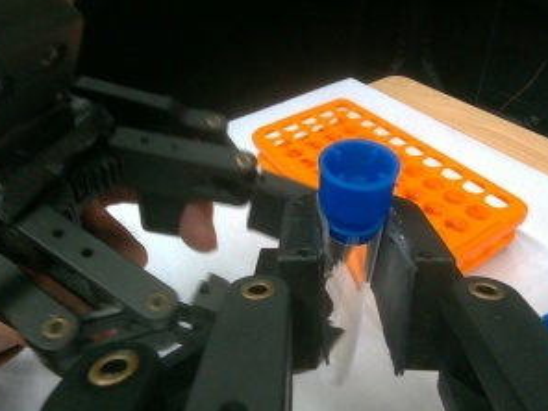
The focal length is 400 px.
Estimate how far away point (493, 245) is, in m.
0.310
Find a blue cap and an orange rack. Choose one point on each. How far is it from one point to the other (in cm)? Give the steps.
Blue cap: pixel (360, 163), depth ≈ 7.4 cm
Orange rack: pixel (476, 213), depth ≈ 31.0 cm
Offset across the image ≈ 12.1 cm
Depth offset = 31.0 − 7.4 = 23.6 cm
Straight-line distance = √(offset across the image² + depth offset²) = √(12.1² + 23.6²) = 26.5 cm
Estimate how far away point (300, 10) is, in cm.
123.8
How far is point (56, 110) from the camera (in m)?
0.134
